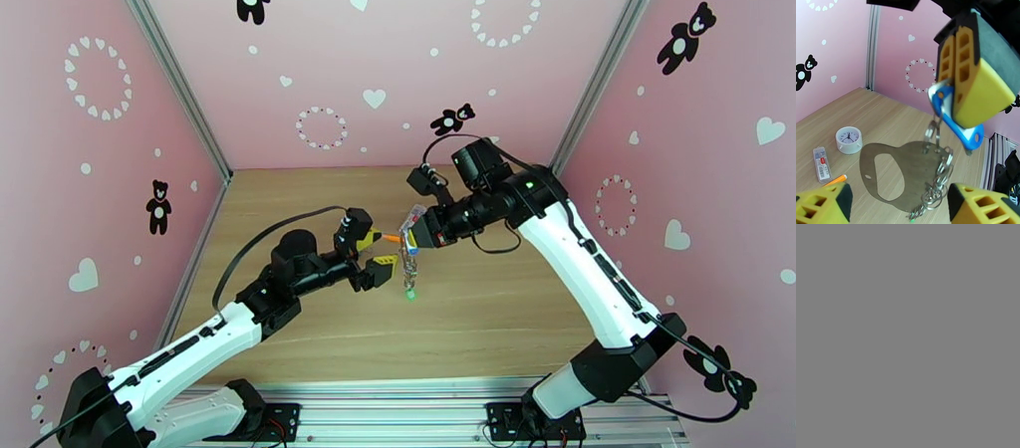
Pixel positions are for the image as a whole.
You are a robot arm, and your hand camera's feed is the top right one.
1. I'm trying to tell which is farther from the camera, the blue key at (959,128) or the spot at pixel (863,87).
Of the two, the blue key at (959,128) and the spot at pixel (863,87), the farther is the spot at pixel (863,87).
2. I'm trying to tell which is farther from the camera, the spot at pixel (954,107) or the spot at pixel (807,69).
Of the two, the spot at pixel (954,107) and the spot at pixel (807,69), the farther is the spot at pixel (807,69).
3. I'm trying to tell which is farther from the camera, the spot at pixel (867,100) or the spot at pixel (817,78).
Of the two, the spot at pixel (867,100) and the spot at pixel (817,78), the farther is the spot at pixel (867,100).
4. I'm trying to tell which is farther from the camera, the spot at pixel (872,117) or the spot at pixel (828,188).
Of the two, the spot at pixel (872,117) and the spot at pixel (828,188), the farther is the spot at pixel (872,117).
5. Find the real distance, not the image one, between the spot at pixel (872,117) and the blue key at (959,128).
The estimated distance from the blue key at (959,128) to the spot at pixel (872,117) is 55.7 cm.
